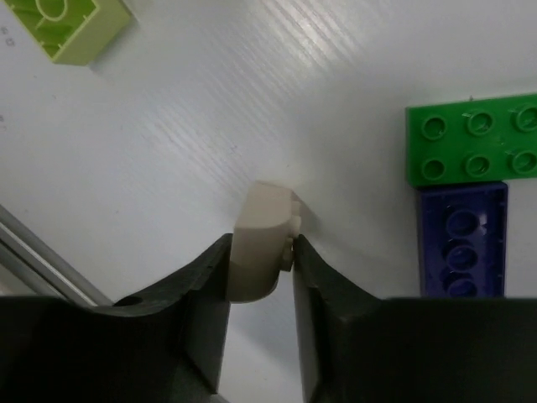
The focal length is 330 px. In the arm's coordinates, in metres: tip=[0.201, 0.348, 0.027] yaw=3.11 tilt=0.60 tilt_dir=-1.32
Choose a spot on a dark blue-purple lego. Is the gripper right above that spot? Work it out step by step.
Dark blue-purple lego: at (462, 243)
Going straight down, the gripper lands at: (263, 241)
Offset right in the image ~ 0.084 m
Offset up in the image ~ 0.006 m
Image right, in the arm's axes = (cos(yaw), sin(yaw)) = (cos(3.11), sin(3.11)) = (-1.000, 0.032)
Image up, in the arm's axes = (-sin(yaw), cos(yaw)) = (-0.032, -1.000)
Move = offset right * image right + offset up * image up = 0.084 * (-1.000, 0.032) + 0.006 * (-0.032, -1.000) = (-0.084, -0.003) m
Target = tip + move = (0.201, 0.348) + (-0.084, -0.003) = (0.117, 0.345) m
Distance to move = sqrt((-0.084)**2 + (-0.003)**2) = 0.084 m
Lined up (within 0.02 m)? 0.084 >= 0.02, so no
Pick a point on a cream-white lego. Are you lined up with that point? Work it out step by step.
Cream-white lego: at (261, 242)
Going straight down, the gripper lands at: (263, 241)
Offset right in the image ~ 0.007 m
Offset up in the image ~ 0.014 m
Image right, in the arm's axes = (cos(yaw), sin(yaw)) = (cos(3.11), sin(3.11)) = (-1.000, 0.032)
Image up, in the arm's axes = (-sin(yaw), cos(yaw)) = (-0.032, -1.000)
Move = offset right * image right + offset up * image up = 0.007 * (-1.000, 0.032) + 0.014 * (-0.032, -1.000) = (-0.007, -0.014) m
Target = tip + move = (0.201, 0.348) + (-0.007, -0.014) = (0.194, 0.334) m
Distance to move = sqrt((-0.007)**2 + (-0.014)**2) = 0.016 m
Lined up (within 0.02 m)? 0.016 < 0.02, so yes
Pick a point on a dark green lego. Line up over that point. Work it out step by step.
Dark green lego: at (471, 143)
Going straight down, the gripper lands at: (263, 241)
Offset right in the image ~ 0.081 m
Offset up in the image ~ 0.047 m
Image right, in the arm's axes = (cos(yaw), sin(yaw)) = (cos(3.11), sin(3.11)) = (-1.000, 0.032)
Image up, in the arm's axes = (-sin(yaw), cos(yaw)) = (-0.032, -1.000)
Move = offset right * image right + offset up * image up = 0.081 * (-1.000, 0.032) + 0.047 * (-0.032, -1.000) = (-0.083, -0.044) m
Target = tip + move = (0.201, 0.348) + (-0.083, -0.044) = (0.118, 0.304) m
Distance to move = sqrt((-0.083)**2 + (-0.044)**2) = 0.094 m
Lined up before moving (within 0.02 m)? 0.094 >= 0.02, so no
